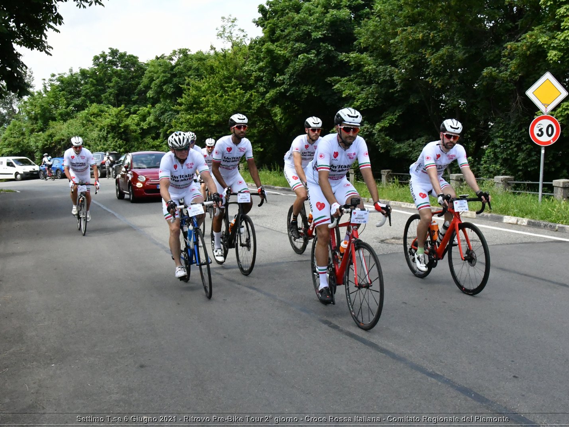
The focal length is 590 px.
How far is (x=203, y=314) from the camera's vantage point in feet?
19.8

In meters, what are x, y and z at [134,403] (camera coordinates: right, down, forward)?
(-0.99, 1.25, 3.93)

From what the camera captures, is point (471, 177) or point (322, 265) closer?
point (322, 265)

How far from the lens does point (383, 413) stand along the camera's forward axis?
3.70 m

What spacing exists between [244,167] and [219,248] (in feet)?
86.9

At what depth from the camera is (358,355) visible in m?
4.73

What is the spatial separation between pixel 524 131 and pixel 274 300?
14988mm

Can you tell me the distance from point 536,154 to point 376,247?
11.3m

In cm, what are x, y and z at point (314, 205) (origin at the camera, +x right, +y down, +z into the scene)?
(30, -8, 607)

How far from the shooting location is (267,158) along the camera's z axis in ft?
120

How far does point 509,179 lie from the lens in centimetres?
1628

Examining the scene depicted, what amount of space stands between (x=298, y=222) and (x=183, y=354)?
4761mm

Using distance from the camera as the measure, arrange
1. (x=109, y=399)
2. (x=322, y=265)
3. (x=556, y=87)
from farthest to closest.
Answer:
(x=556, y=87) → (x=322, y=265) → (x=109, y=399)

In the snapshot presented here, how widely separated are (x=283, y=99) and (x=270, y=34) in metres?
3.56

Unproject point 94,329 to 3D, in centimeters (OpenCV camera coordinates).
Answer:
(-179, 109, 562)

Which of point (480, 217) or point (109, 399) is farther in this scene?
point (480, 217)

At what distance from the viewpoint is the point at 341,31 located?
2751cm

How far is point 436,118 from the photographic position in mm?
23691

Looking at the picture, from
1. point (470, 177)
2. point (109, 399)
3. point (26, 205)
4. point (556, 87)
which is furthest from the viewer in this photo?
point (26, 205)

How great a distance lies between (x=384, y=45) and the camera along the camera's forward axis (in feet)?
75.7

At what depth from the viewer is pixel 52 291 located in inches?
284

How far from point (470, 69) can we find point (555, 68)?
13.5 ft
